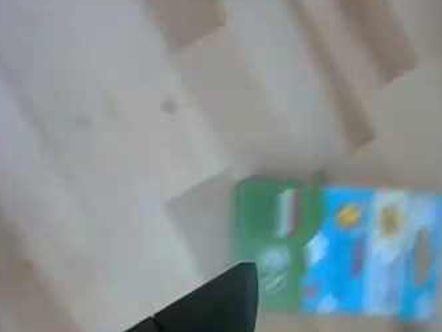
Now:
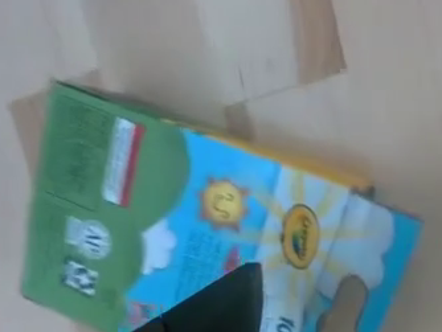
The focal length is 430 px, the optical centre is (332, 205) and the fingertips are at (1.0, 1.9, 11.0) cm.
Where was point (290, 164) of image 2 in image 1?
[374, 188]
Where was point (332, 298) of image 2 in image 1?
[415, 241]
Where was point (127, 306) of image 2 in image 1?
[304, 287]
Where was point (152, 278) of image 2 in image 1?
[317, 266]
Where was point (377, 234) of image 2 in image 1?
[430, 206]
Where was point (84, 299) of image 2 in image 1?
[278, 294]
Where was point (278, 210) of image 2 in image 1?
[378, 210]
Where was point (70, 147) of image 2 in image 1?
[255, 213]
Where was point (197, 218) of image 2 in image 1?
[337, 227]
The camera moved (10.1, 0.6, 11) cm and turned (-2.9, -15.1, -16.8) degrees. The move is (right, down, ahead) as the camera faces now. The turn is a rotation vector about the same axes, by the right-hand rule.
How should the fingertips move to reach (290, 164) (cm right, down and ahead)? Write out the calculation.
Match in image 1: (374, 188)
Lens distortion: small
Corrected for the turn = (374, 188) rotated by (2.9, 15.1, 16.8) degrees = (500, 196)
Parallax in x = 500 - 290 = 210 px
Pixels from centre = 500 - 332 = 168 px
Depth = (focal length * move right - pixels from centre * move ahead) / parallax = (430 * 10.1 - 168 * 11) / 210 = (4343 - 1848) / 210 = 2495 / 210 = 11.9 cm
Right of the camera = (x - centre x) * depth / focal length = (290 - 332) * 11.9 / 430 = -1.2 cm
Down from the camera = (y - centre y) * depth / focal length = (164 - 205) * 11.9 / 430 = -1.1 cm
From the fingertips = (right, down, depth) - fingertips = (-1.2, -1.1, 11.9) - (1.0, 1.9, 11.0) = (-2.2, -3.0, 0.9) cm
Between the fingers? no
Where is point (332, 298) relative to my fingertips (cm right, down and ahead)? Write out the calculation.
Match in image 1: (415, 241)
Lens distortion: small
Corrected for the turn = (415, 241) rotated by (2.9, 15.1, 16.8) degrees = (527, 263)
Parallax in x = 527 - 332 = 195 px
Pixels from centre = 527 - 332 = 195 px
Depth = (focal length * move right - pixels from centre * move ahead) / parallax = (430 * 10.1 - 195 * 11) / 195 = (4343 - 2145) / 195 = 2198 / 195 = 11.3 cm
Right of the camera = (x - centre x) * depth / focal length = (332 - 332) * 11.3 / 430 = 0.0 cm
Down from the camera = (y - centre y) * depth / focal length = (298 - 205) * 11.3 / 430 = 2.4 cm
From the fingertips = (right, down, depth) - fingertips = (0.0, 2.4, 11.3) - (1.0, 1.9, 11.0) = (-1.0, 0.5, 0.3) cm
Between the fingers? yes
